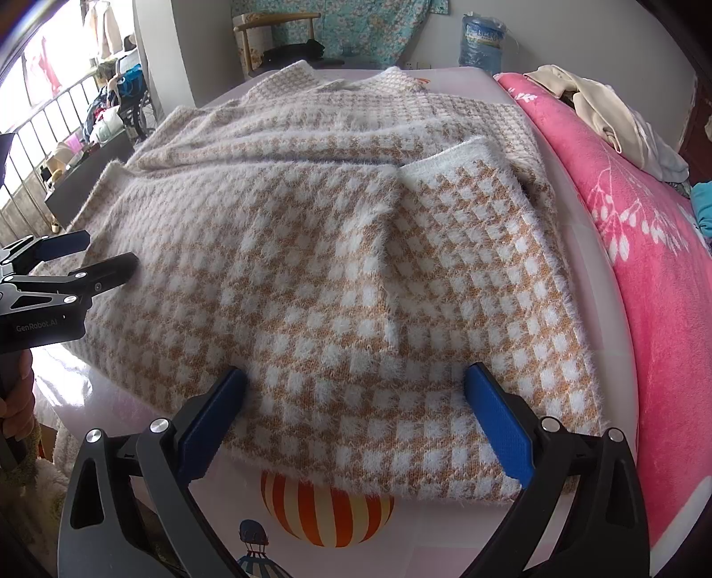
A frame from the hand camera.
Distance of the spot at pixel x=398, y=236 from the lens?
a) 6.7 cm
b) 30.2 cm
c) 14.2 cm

c

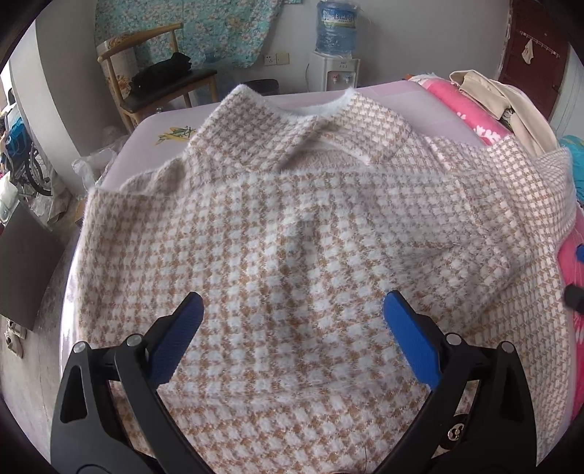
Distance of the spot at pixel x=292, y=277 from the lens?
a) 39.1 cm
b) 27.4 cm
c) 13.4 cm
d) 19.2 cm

c

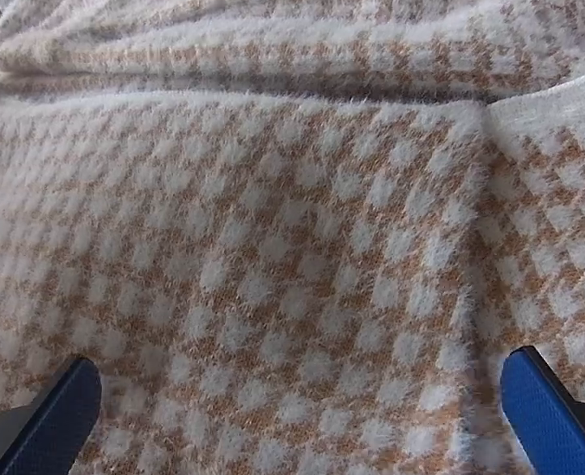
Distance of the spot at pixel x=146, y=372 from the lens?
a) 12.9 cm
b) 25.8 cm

a

